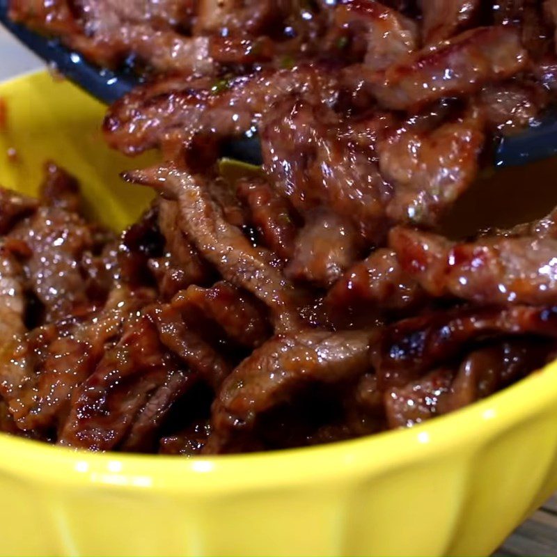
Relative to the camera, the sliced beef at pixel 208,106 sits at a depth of 0.31 m.
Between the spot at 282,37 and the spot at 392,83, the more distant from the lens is the spot at 282,37.
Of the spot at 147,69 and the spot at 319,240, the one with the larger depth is the spot at 147,69.
